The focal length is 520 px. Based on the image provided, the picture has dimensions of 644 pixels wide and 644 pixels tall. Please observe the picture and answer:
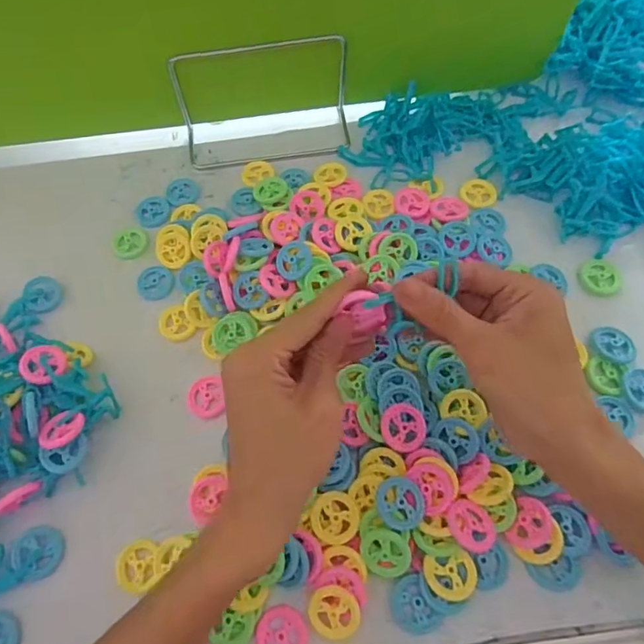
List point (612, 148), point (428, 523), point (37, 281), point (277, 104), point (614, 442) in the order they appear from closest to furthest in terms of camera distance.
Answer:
point (614, 442), point (428, 523), point (37, 281), point (612, 148), point (277, 104)

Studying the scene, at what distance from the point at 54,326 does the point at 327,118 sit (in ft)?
1.003

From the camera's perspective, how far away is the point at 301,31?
18.86 inches

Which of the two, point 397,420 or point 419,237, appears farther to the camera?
point 419,237

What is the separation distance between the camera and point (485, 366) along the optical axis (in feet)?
0.895

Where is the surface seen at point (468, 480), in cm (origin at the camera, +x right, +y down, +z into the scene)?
(9.1, 9.7, 34.4)

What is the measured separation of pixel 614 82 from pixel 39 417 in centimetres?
54.8

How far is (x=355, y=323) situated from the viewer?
0.297 m

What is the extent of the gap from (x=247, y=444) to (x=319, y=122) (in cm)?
33.6

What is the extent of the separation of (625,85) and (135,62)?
44.3cm

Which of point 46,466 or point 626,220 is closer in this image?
point 46,466

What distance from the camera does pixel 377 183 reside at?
1.476 feet

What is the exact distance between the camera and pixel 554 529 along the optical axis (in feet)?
1.097

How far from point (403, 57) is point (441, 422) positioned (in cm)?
34.2

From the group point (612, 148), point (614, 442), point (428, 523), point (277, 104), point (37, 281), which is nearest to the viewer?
point (614, 442)

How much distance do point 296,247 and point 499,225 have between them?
169 millimetres

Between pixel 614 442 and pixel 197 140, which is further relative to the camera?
pixel 197 140

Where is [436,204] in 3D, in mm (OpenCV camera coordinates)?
(94, -98, 432)

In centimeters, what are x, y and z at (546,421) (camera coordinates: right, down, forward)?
(10.8, 4.7, 26.7)

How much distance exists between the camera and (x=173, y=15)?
450 millimetres

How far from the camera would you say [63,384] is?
353mm

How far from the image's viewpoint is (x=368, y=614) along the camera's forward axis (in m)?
0.326

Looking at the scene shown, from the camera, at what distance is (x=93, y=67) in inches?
17.02
